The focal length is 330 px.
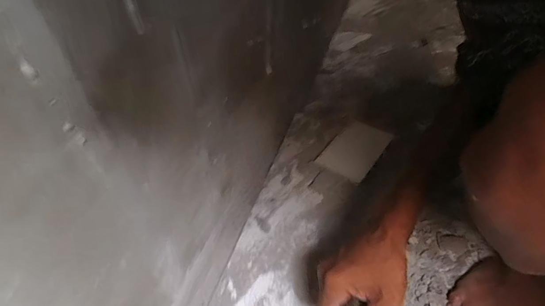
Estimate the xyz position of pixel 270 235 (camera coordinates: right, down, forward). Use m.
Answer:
(-0.003, 0.125, 0.502)

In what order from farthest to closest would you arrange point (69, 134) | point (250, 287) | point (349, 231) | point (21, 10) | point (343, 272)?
point (349, 231) > point (250, 287) > point (343, 272) > point (69, 134) > point (21, 10)

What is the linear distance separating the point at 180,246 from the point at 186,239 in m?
0.011

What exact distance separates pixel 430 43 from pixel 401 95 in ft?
0.894

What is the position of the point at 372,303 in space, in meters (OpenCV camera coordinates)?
(0.097, 0.146, 0.320)

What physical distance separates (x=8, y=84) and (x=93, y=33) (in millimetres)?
44

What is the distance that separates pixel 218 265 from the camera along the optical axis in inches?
18.34

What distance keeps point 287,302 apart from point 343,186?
212 millimetres

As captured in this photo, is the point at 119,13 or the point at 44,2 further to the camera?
the point at 119,13

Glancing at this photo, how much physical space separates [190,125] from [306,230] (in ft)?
1.013

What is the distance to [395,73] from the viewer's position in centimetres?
78.2

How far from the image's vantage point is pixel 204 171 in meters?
0.317

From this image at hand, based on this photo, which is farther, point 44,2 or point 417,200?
point 417,200

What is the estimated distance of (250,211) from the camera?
532mm

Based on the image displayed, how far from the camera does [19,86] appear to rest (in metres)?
0.124

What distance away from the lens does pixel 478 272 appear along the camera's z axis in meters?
0.458

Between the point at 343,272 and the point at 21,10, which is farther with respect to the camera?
the point at 343,272

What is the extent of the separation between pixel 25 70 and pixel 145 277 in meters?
0.192

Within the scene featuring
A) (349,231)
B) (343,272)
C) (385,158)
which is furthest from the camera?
(385,158)

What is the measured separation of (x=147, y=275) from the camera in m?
0.267

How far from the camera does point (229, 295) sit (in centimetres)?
44.2

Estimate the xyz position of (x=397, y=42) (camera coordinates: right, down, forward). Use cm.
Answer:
(33.7, -29.7, 88.7)

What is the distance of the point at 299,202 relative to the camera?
54.4 centimetres
